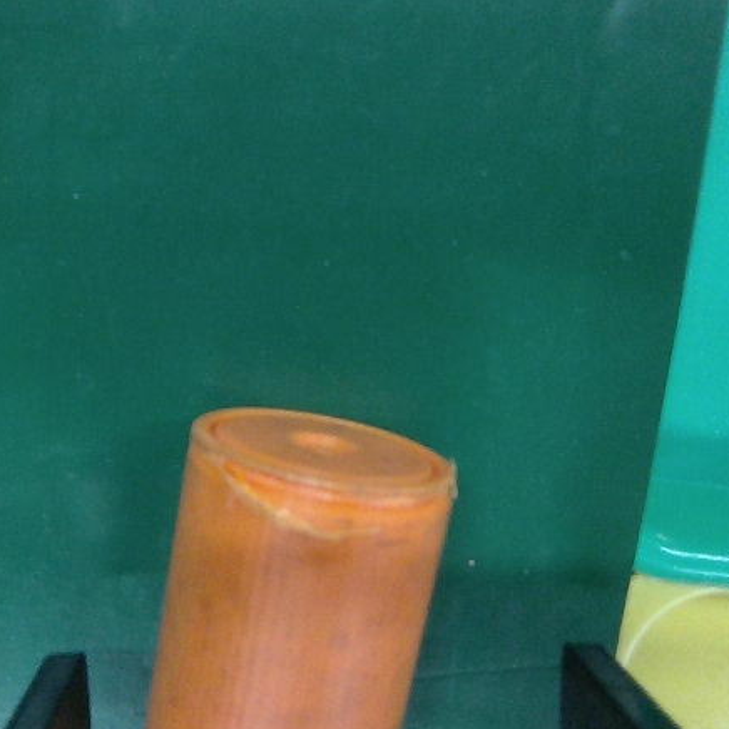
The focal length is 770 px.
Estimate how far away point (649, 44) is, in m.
0.137
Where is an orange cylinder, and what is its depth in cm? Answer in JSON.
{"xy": [313, 519], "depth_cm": 12.7}
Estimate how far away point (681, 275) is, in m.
0.145
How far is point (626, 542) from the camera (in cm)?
15.6
